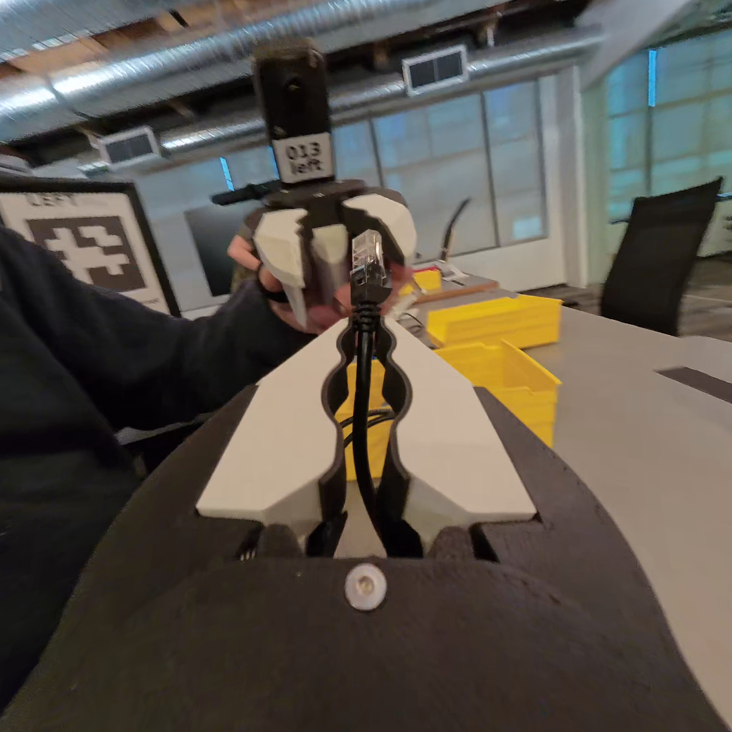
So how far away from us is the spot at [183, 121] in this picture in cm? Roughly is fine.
Along the camera's viewing axis, the spot at [183, 121] is 422 cm out.
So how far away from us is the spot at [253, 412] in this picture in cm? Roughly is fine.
Along the camera's viewing axis, the spot at [253, 412] is 9 cm out.
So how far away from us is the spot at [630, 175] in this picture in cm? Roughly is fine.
Along the camera's viewing axis, the spot at [630, 175] is 456 cm out.
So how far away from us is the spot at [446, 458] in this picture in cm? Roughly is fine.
Along the camera's viewing axis, the spot at [446, 458] is 8 cm out.
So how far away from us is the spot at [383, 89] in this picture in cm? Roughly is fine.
Along the camera's viewing axis, the spot at [383, 89] is 379 cm out.
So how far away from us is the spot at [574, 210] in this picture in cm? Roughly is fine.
Along the camera's viewing axis, the spot at [574, 210] is 452 cm out.
